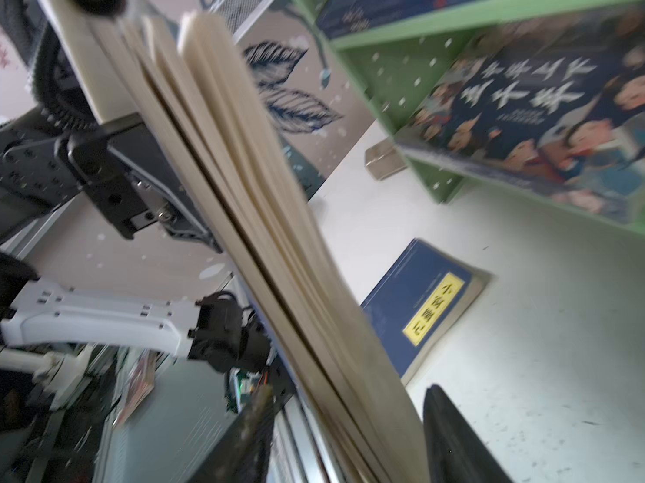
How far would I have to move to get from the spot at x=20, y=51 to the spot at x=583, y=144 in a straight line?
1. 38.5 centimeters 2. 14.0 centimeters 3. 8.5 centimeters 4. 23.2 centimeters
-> 1
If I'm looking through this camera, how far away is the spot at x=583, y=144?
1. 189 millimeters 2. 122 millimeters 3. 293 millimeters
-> 1
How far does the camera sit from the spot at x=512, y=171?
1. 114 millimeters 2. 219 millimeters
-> 2
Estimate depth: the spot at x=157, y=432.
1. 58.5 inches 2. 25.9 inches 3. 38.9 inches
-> 2
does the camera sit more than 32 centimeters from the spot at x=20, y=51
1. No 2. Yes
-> 1
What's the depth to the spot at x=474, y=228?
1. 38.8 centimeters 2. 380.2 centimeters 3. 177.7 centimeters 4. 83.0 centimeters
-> 1
